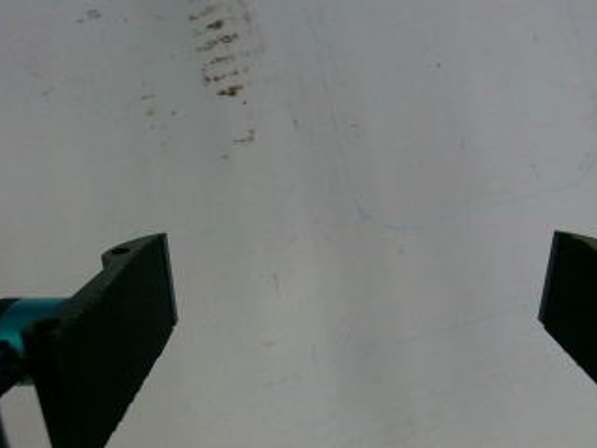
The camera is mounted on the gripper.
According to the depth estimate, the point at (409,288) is 270 mm from the camera.
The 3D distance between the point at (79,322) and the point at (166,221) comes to 210 mm.
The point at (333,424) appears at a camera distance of 269 mm.
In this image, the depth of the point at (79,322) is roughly 65 mm.
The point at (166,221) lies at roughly 268 mm from the camera.
